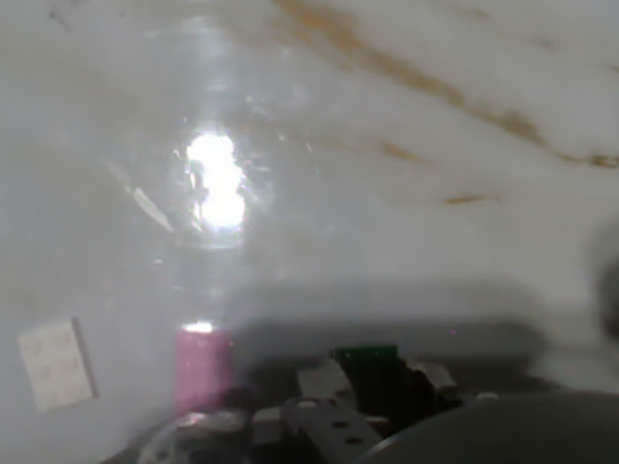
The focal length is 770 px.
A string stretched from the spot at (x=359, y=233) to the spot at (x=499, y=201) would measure 4 centimeters.
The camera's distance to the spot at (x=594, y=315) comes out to 24 centimeters.
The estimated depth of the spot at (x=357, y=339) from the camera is 23 centimeters.
